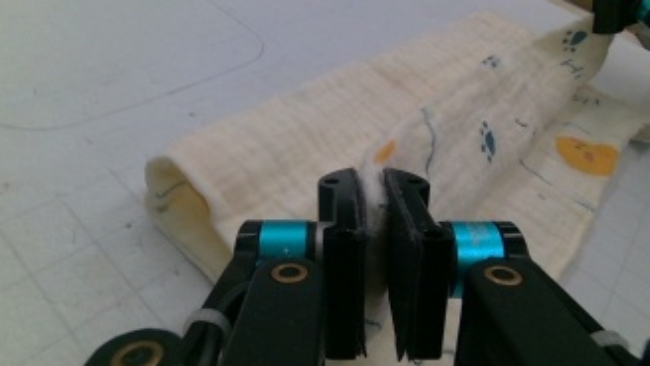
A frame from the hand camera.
greater camera distance (the cloth at (x=462, y=97), the spot at pixel (x=129, y=264)): The cloth at (x=462, y=97).
d(the spot at pixel (x=52, y=60), the cloth at (x=462, y=97)): 19 cm.
measured distance the spot at pixel (x=581, y=319) to the spot at pixel (x=129, y=264): 13 cm.
the spot at pixel (x=583, y=93) z distance from camera: 29 cm.
line length the spot at pixel (x=314, y=175) to the spot at pixel (x=583, y=93): 23 cm.
the spot at pixel (x=90, y=277) or the spot at pixel (x=52, y=60) farther away: The spot at pixel (x=52, y=60).
